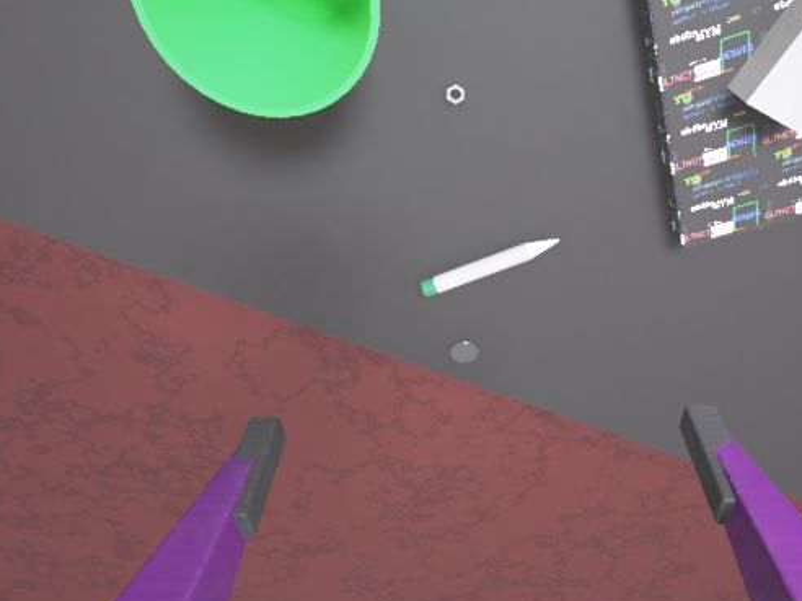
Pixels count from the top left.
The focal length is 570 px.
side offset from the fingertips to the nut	Left: 0.4 inches
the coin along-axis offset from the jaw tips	9.6 inches
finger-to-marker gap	10.3 inches
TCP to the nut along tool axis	9.4 inches
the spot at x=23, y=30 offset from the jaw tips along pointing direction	9.3 inches
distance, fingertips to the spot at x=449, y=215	10.2 inches
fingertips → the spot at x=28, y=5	13.1 inches
